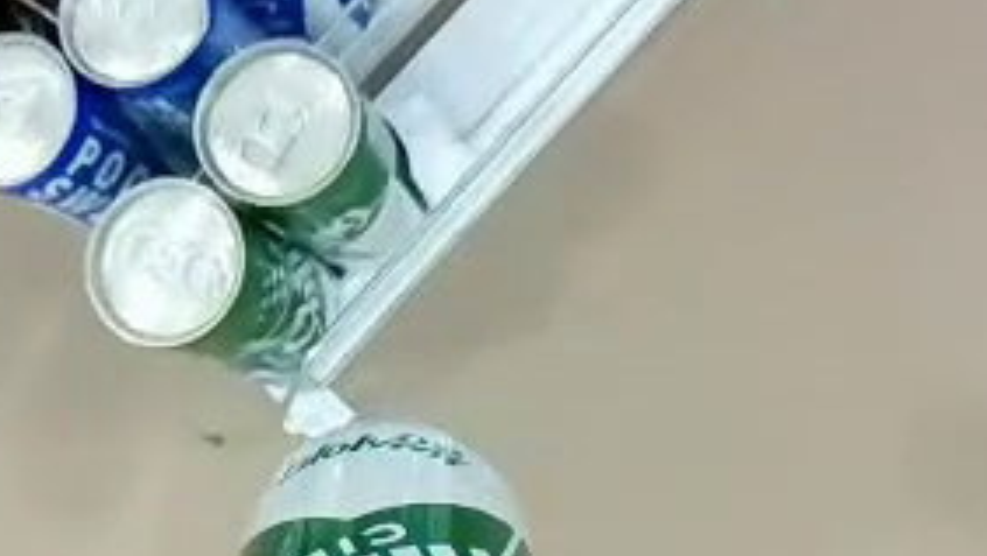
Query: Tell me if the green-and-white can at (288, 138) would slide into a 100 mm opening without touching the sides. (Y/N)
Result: Y
